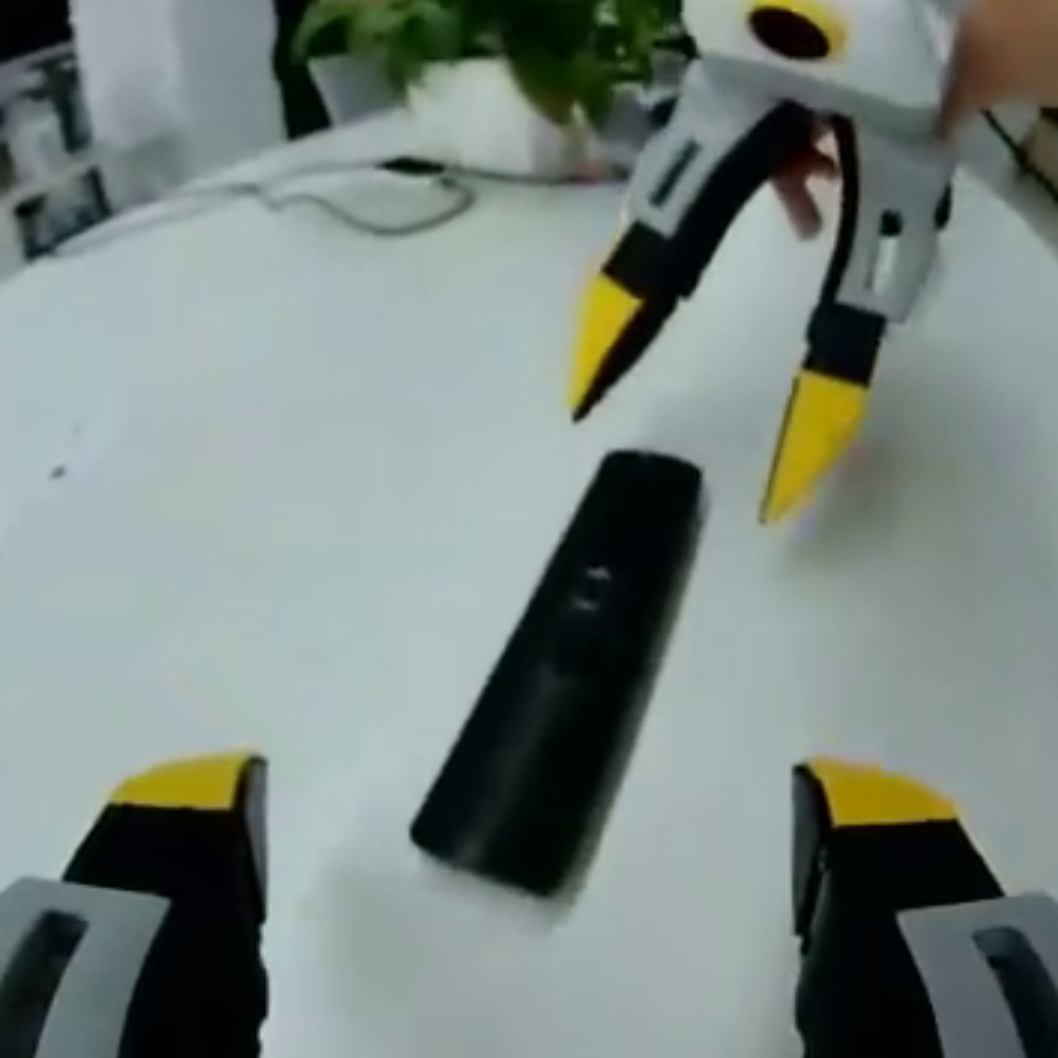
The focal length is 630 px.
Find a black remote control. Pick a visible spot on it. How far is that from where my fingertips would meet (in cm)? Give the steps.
Where the fingertips would meet: at (524, 693), depth ≈ 12.4 cm
Black remote control: at (527, 781), depth ≈ 13.6 cm
Ahead = object depth - fingertip depth = 13.6 - 12.4 = 1.2 cm
Right of the fingertips ≈ 0.0 cm
Down from the fingertips ≈ 2.8 cm
Total distance = √(ahead² + right² + down²) = √(1.2² + 0.0² + 2.8²) = 3.0 cm
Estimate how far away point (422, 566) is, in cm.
20.8
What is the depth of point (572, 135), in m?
0.555
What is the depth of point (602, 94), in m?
0.512
